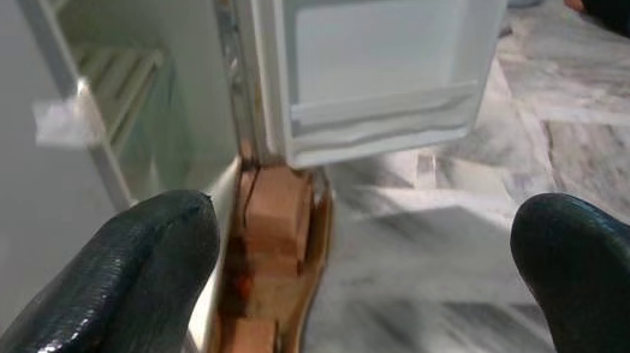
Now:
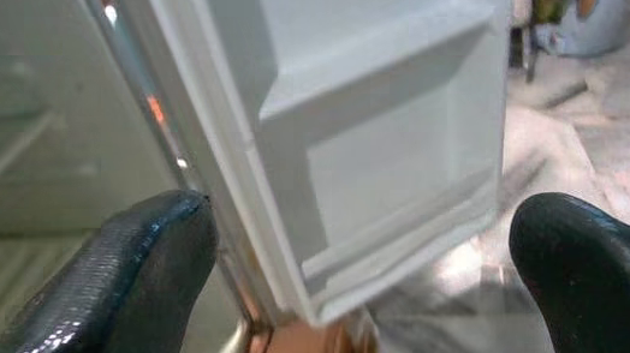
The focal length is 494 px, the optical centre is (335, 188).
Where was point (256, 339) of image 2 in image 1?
[246, 175]
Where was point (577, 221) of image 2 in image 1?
on the gripper
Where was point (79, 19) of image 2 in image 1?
out of view
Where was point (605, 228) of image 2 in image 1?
on the gripper
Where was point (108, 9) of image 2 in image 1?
out of view
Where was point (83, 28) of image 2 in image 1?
out of view
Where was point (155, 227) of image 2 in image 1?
on the gripper
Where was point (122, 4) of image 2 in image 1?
out of view
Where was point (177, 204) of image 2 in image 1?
on the gripper
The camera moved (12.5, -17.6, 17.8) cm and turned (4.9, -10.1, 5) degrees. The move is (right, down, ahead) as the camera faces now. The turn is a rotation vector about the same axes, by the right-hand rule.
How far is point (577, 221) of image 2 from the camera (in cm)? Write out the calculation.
Same point in image 1: it moves with the camera, so can't triangulate
Depth ≈ 8.6 cm
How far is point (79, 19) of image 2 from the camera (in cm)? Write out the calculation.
Same point in image 1: out of view, so can't triangulate
Depth ≈ 43.2 cm
